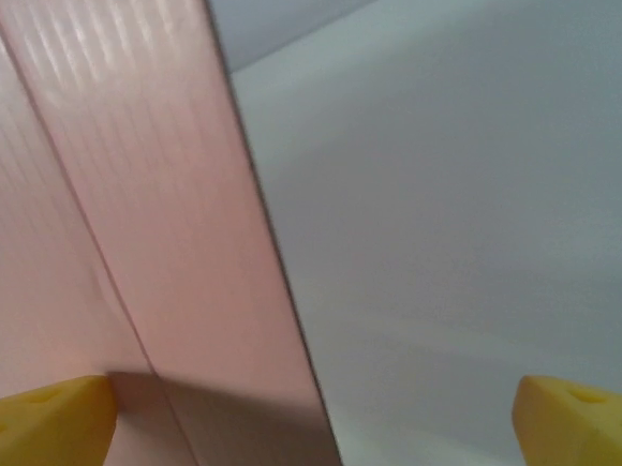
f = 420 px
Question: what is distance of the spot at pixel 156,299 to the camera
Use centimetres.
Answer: Its depth is about 8 cm.

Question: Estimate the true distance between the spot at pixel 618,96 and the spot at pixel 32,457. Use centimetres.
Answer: The distance is about 30 cm.

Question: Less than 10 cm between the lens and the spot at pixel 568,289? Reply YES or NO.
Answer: NO

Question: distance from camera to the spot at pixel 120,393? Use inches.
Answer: I'd say 4 in.

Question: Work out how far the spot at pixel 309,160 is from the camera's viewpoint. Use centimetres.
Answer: I'd say 44 cm.

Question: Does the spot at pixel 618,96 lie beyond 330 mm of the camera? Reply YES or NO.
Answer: NO

